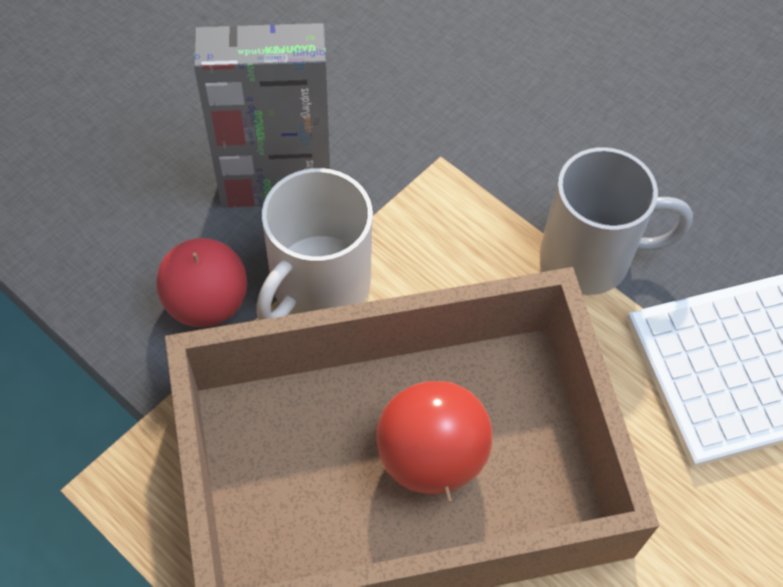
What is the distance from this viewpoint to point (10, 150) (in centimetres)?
94.1

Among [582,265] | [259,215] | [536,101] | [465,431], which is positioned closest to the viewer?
[465,431]

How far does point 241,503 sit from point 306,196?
23.8cm

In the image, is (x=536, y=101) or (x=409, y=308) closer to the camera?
(x=409, y=308)

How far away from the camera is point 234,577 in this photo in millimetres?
761

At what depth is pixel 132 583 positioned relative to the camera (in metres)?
1.692

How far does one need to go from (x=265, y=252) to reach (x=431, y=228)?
138 millimetres

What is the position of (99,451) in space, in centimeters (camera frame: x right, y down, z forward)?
(-48.0, 26.0, 179.6)

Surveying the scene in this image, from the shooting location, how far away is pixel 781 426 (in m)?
0.816

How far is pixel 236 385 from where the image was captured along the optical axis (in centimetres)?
83.3

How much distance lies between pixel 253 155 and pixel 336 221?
0.277 ft

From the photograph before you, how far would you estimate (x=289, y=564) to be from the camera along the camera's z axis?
2.515 ft

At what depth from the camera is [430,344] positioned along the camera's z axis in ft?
2.768

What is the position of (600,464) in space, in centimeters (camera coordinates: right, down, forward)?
(14.9, 12.2, 77.9)

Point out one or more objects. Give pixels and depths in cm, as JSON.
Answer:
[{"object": "box", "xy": [262, 105], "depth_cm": 80.4}]

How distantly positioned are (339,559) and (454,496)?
3.74 inches

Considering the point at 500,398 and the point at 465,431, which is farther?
the point at 500,398

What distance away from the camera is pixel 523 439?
81.7 centimetres
